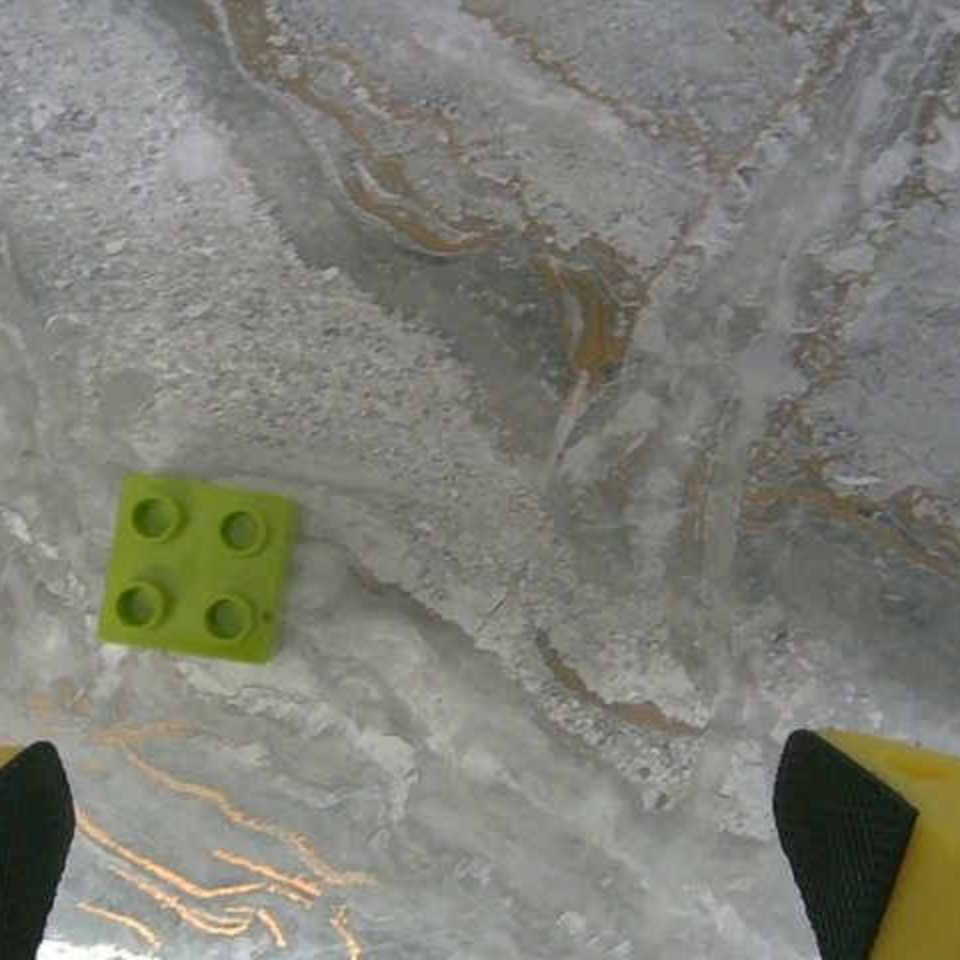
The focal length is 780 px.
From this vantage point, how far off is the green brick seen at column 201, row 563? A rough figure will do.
About 0.14 metres.
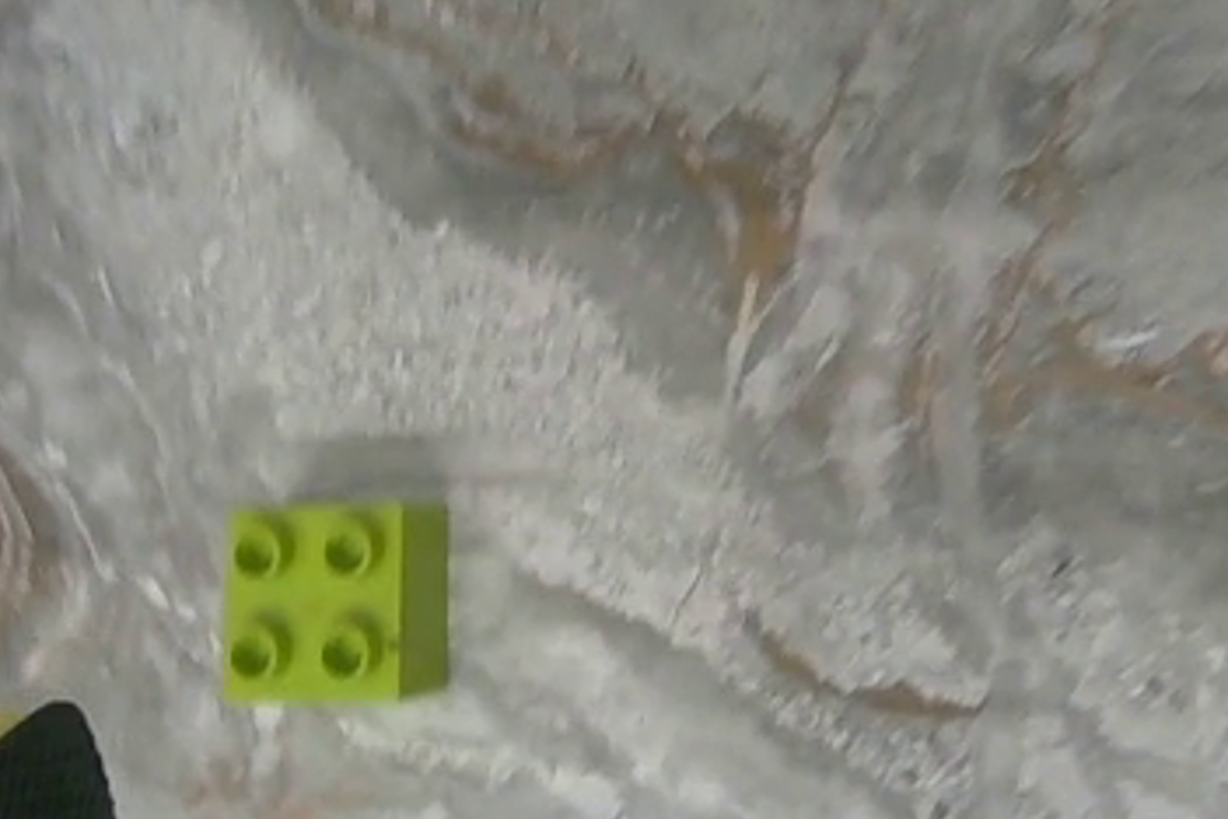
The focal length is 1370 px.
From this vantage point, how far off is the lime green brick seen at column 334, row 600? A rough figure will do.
About 0.22 metres.
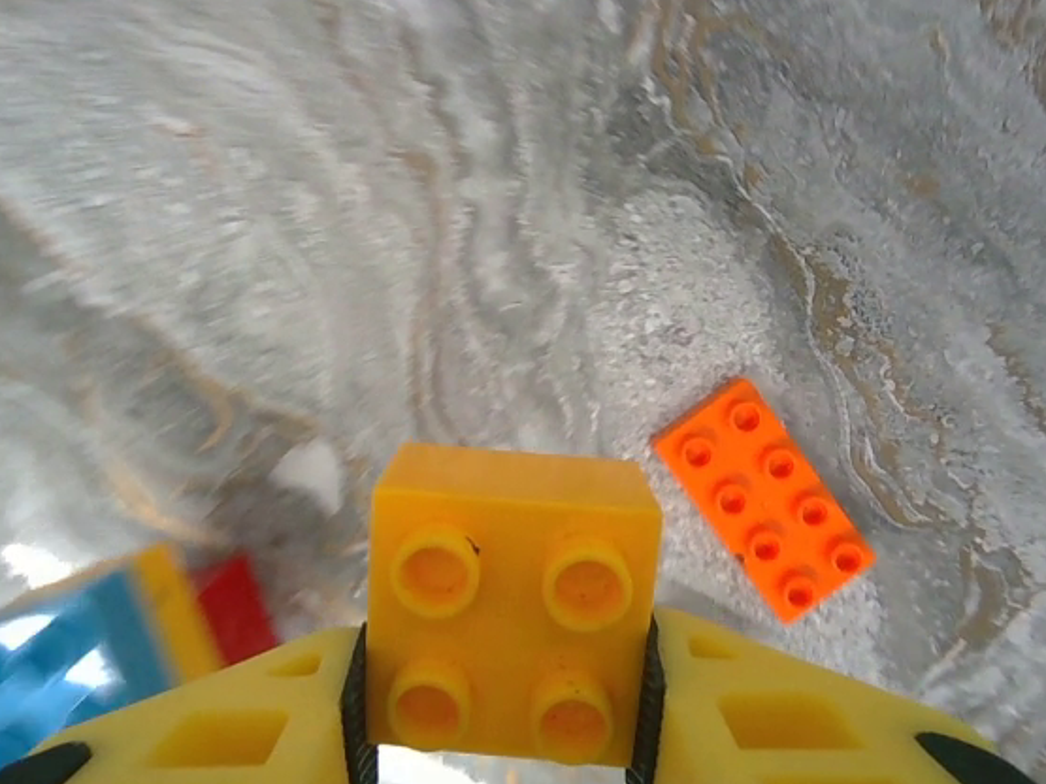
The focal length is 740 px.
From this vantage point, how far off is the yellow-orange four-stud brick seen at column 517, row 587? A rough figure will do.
About 0.08 metres.
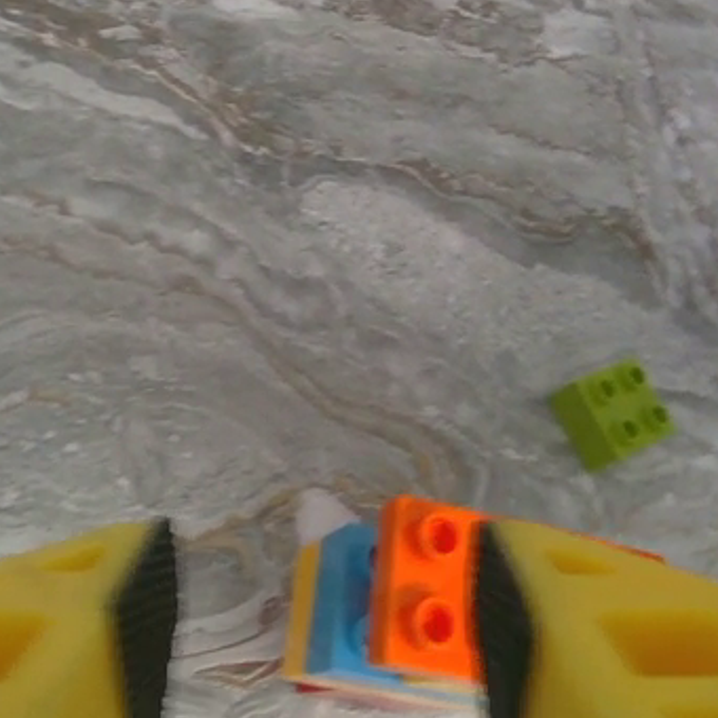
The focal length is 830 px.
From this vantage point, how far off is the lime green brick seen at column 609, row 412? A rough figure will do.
About 0.30 metres.
